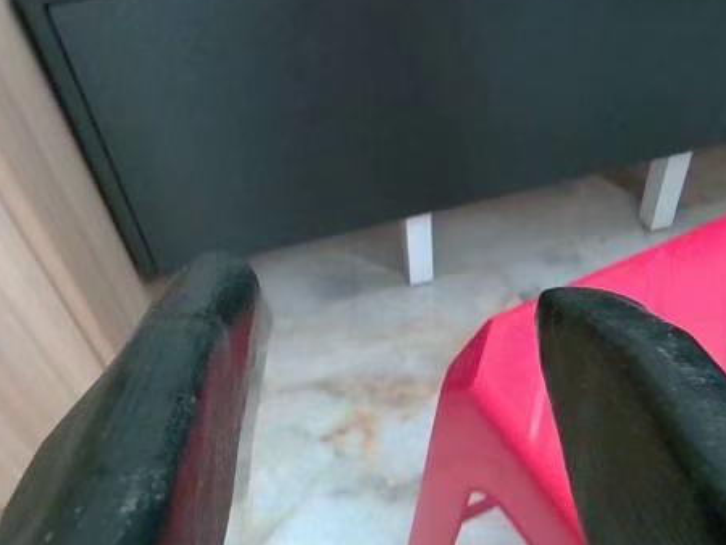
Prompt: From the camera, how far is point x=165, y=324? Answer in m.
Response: ~0.074m

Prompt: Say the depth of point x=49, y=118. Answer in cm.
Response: ~55.1cm

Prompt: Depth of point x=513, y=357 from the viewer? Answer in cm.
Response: ~36.1cm

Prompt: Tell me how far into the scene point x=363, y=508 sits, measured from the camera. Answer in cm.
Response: ~76.3cm

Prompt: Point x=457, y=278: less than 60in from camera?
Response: yes

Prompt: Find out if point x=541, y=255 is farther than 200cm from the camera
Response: no

